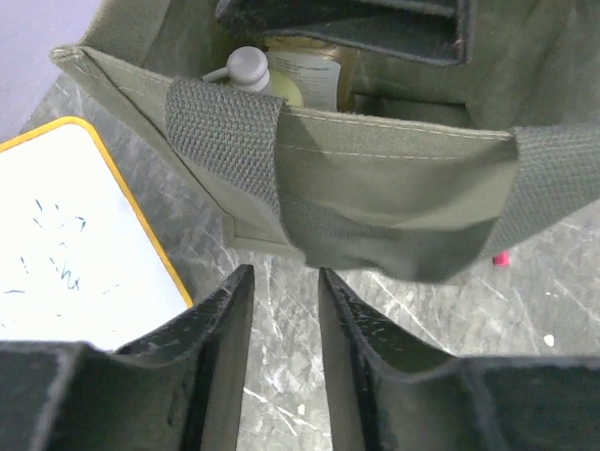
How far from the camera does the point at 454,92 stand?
1.332 feet

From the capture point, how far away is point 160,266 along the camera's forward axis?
0.365m

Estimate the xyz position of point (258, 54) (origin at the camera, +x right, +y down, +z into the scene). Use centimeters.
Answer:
(-3.0, -12.3, 28.8)

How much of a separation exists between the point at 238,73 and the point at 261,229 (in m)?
0.177

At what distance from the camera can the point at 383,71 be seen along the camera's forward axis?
40.2 centimetres

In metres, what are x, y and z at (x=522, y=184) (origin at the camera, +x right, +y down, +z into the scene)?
(0.071, -0.013, 0.129)

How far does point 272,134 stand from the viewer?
124 mm

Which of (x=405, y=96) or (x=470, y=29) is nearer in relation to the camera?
(x=470, y=29)

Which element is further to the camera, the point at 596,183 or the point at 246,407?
the point at 246,407

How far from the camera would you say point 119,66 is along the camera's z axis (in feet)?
0.458

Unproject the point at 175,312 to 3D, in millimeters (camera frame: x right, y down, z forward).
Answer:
(-120, 83, 380)

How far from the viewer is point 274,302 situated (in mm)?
407

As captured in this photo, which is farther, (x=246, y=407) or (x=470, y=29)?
(x=246, y=407)

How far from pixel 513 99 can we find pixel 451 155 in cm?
22.3

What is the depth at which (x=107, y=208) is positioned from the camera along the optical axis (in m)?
0.341

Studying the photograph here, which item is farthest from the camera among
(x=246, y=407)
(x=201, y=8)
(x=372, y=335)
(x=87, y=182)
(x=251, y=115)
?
(x=246, y=407)

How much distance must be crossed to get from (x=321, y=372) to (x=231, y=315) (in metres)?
0.316

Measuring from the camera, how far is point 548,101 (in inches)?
8.83

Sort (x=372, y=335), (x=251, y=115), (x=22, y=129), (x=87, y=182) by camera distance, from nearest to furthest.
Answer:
(x=372, y=335)
(x=251, y=115)
(x=87, y=182)
(x=22, y=129)

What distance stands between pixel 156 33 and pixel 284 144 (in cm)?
8.3

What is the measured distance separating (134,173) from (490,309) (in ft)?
1.331

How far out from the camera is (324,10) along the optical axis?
119mm
